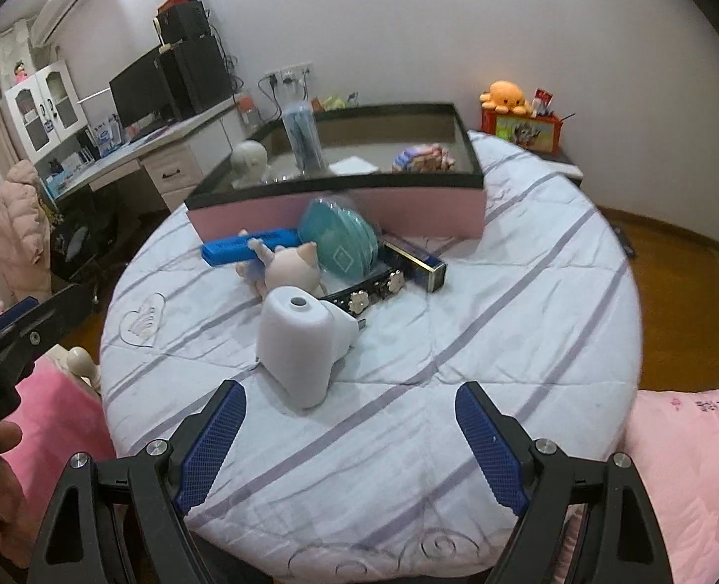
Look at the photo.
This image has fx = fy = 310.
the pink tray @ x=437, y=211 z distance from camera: 0.229 metres
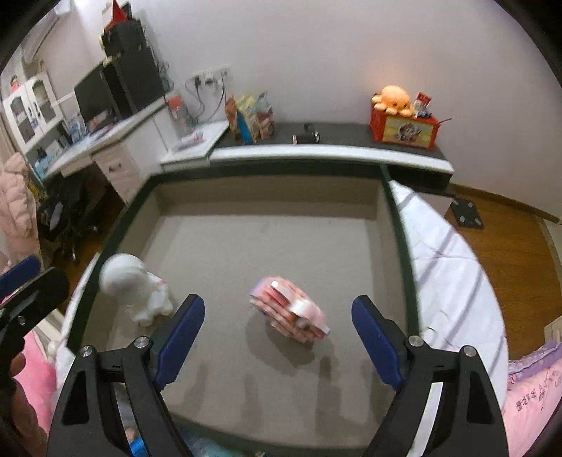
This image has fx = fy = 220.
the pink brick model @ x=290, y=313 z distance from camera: 0.127 metres
